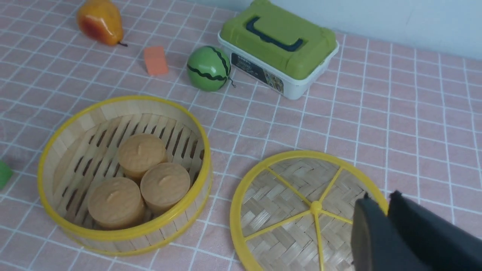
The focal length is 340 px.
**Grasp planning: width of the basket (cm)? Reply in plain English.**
Maybe 19.9 cm.

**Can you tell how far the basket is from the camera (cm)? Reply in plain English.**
36.3 cm, roughly.

